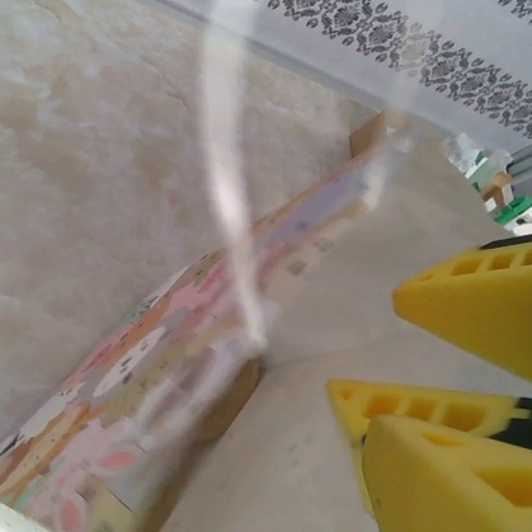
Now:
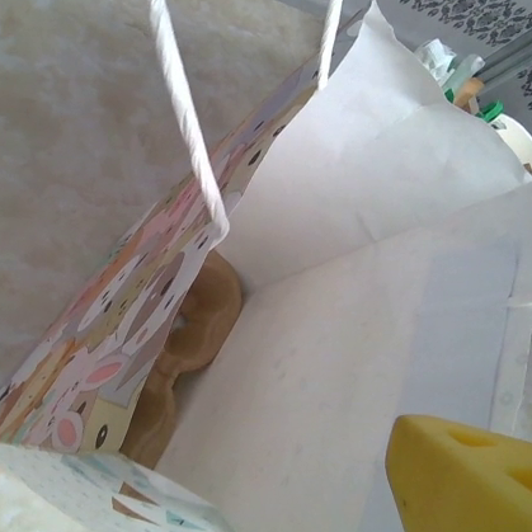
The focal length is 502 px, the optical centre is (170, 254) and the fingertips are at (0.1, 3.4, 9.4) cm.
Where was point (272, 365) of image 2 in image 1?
[285, 449]
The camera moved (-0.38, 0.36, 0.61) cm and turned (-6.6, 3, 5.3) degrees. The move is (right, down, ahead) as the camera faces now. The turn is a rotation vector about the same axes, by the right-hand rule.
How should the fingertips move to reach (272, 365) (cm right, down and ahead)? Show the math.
Same point in image 1: (285, 449)
Lens distortion: small
With the camera's turn undone = (285, 449) rotated by (6.6, -3, -5.3) degrees = (268, 374)
Disparity in y = 374 - 365 = 9 px, too small to triangulate
Depth by eye ≈ 30.9 cm
Right of the camera = (x - centre x) * depth / focal length = (272 - 170) * 30.9 / 502 = 6.3 cm
Down from the camera = (y - centre y) * depth / focal length = (365 - 254) * 30.9 / 502 = 6.8 cm
From the fingertips = (right, down, depth) - fingertips = (6.3, 6.8, 30.9) - (0.1, 3.4, 9.4) = (6.2, 3.4, 21.5) cm
Between the fingers? no
